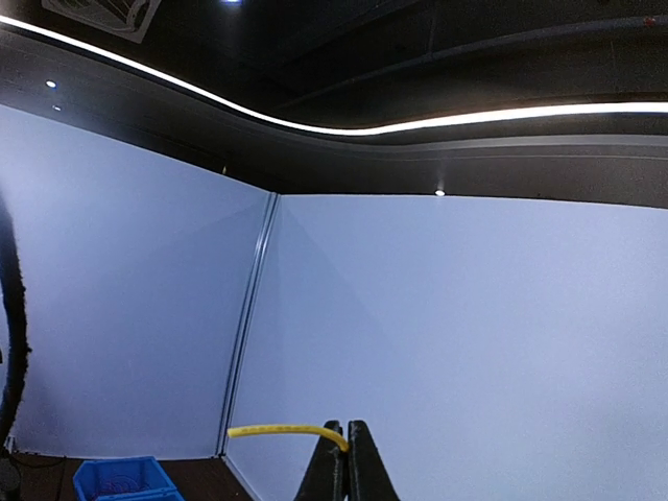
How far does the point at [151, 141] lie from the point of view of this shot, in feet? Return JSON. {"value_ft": 11.4}
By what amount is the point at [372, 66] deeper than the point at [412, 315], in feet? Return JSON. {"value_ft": 6.0}
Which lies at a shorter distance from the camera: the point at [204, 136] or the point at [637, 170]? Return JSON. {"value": "point at [637, 170]"}
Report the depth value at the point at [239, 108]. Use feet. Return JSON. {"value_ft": 9.7}
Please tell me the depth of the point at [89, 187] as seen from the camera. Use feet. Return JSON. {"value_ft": 2.5}
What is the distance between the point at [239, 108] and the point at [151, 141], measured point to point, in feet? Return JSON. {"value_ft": 4.3}
